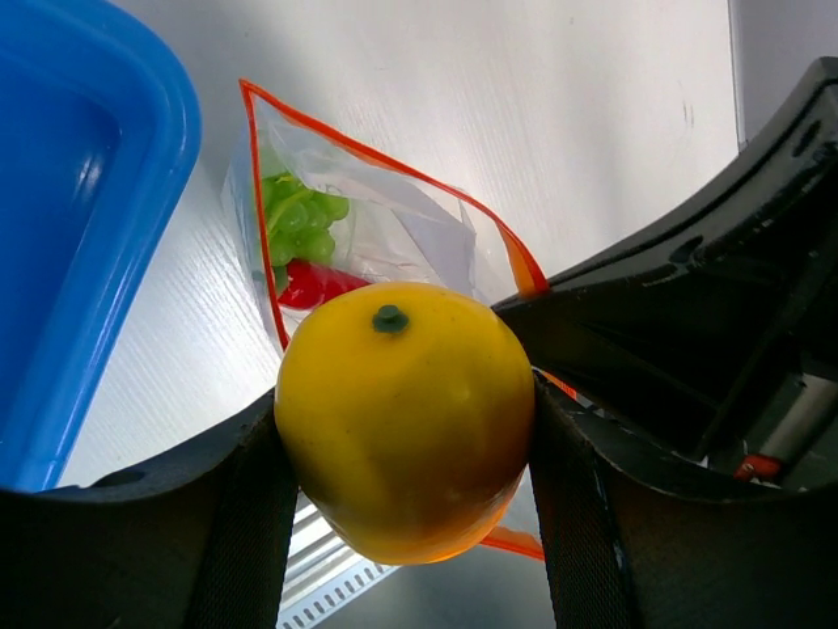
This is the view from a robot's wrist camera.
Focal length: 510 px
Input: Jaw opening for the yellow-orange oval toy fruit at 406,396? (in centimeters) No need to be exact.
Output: Approximately 6cm.
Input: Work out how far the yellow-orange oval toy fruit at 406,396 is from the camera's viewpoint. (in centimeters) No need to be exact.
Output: About 10cm.
